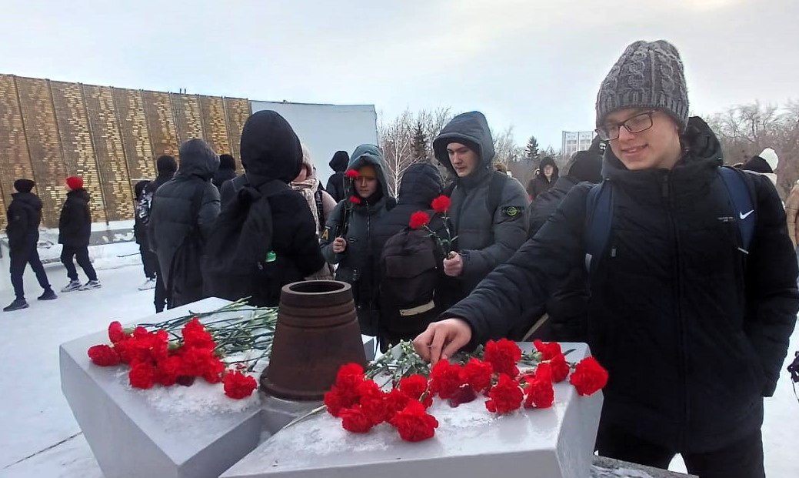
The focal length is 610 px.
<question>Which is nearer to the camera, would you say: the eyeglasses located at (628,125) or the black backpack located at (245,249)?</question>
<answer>the eyeglasses</answer>
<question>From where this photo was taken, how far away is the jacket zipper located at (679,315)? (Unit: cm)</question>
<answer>128.8 cm</answer>
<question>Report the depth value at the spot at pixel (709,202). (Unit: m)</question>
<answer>1.289 m</answer>
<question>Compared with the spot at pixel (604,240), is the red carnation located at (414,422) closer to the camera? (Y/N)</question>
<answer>Y</answer>
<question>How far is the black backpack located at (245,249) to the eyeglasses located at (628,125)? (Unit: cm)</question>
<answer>135.4 cm</answer>
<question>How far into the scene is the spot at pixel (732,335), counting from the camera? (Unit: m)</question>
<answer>1.283 m</answer>
